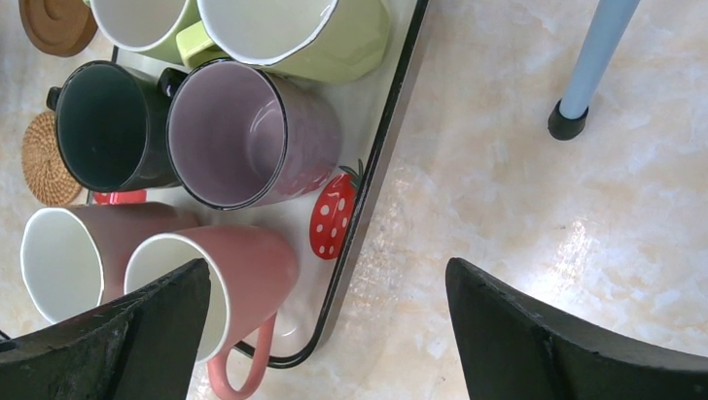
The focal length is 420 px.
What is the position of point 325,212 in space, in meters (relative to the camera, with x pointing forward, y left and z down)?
(0.320, 0.022, 0.009)

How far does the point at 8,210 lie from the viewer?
0.466 metres

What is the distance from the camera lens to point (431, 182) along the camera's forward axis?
294 millimetres

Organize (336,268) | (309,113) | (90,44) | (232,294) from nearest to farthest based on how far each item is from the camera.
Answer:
(232,294) → (309,113) → (336,268) → (90,44)

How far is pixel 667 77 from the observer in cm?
24.3

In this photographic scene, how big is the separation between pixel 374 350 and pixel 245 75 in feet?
0.709

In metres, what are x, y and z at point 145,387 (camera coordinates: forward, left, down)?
(0.094, 0.048, 0.043)

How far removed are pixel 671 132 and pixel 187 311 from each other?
27.0 centimetres

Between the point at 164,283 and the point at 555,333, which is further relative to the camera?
the point at 164,283

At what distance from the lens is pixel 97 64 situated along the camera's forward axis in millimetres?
276

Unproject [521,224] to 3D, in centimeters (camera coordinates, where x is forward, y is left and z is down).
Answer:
(27.5, -10.8, 1.6)

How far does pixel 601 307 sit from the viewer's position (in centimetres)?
26.2

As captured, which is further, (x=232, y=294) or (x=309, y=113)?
(x=309, y=113)

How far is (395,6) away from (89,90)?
22.5cm

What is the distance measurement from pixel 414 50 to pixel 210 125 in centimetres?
14.9

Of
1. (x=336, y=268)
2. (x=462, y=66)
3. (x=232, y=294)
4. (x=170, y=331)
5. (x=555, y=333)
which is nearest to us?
(x=555, y=333)

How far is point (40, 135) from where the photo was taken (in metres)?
0.430

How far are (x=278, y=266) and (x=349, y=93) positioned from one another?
135mm

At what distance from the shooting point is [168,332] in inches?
4.24

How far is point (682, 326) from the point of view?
0.813 feet

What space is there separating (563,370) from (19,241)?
1.880ft

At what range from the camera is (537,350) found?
0.275 ft
